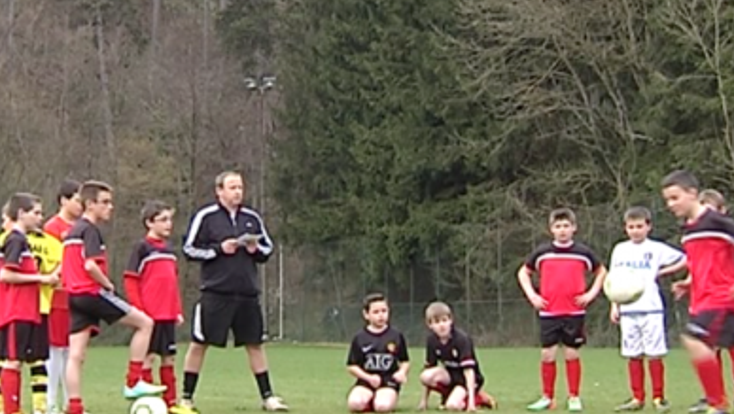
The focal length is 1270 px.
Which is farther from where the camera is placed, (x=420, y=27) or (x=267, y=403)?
(x=420, y=27)

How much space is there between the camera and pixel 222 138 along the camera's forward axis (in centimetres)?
4839

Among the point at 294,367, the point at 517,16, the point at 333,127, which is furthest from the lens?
the point at 333,127

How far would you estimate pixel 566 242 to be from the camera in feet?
37.3

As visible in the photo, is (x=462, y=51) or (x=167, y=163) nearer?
(x=462, y=51)

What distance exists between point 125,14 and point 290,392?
40.7m

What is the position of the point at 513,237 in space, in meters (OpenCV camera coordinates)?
(4.08, 0.85, 35.51)

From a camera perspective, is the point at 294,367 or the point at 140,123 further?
the point at 140,123

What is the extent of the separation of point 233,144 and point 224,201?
38.7m

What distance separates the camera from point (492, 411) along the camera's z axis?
1083 centimetres

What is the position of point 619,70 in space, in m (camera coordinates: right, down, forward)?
(6.91, -3.73, 35.08)

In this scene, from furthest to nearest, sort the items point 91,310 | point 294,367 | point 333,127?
point 333,127 → point 294,367 → point 91,310

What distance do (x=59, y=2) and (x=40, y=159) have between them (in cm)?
1122

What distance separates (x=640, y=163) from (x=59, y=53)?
82.3 feet

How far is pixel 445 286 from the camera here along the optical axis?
37.5m

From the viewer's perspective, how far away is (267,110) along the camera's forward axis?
49.4 m

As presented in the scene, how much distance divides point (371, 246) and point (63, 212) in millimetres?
29287

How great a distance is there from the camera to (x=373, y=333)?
11091 mm

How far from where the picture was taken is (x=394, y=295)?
39.3 metres

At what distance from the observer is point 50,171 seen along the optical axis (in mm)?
43685

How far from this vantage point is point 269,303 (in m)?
42.1

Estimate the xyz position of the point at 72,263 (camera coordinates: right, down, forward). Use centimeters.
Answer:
(-224, 43, 959)

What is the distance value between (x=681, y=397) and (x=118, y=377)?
8.52 metres
